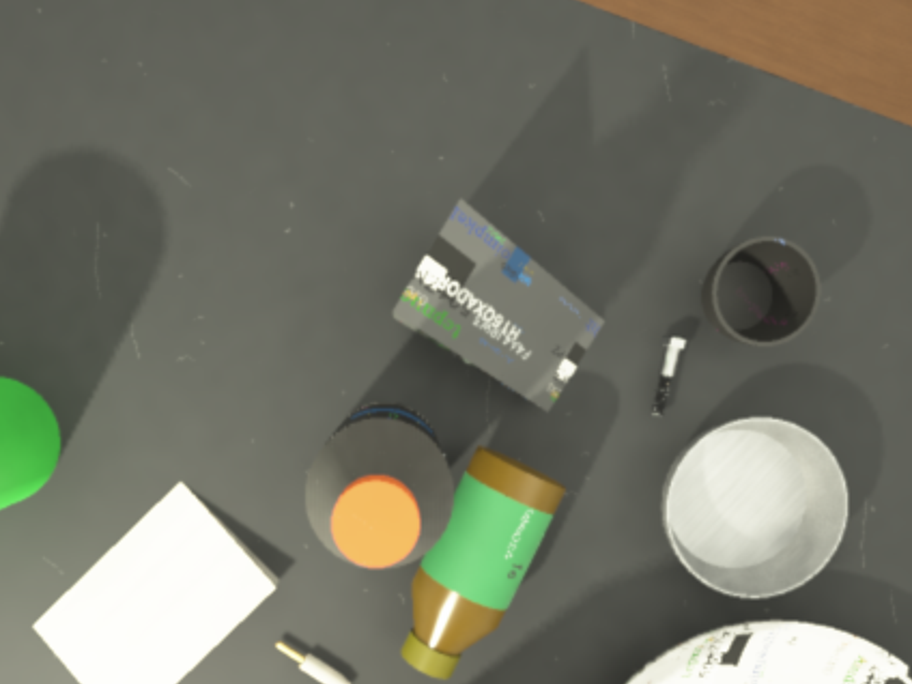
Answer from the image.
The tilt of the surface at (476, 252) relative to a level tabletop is 39°.
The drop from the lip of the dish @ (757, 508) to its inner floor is 2.6 centimetres.
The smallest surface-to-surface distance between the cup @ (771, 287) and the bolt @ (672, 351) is 1.5 centimetres.
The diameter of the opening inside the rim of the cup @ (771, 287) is 5.0 centimetres.
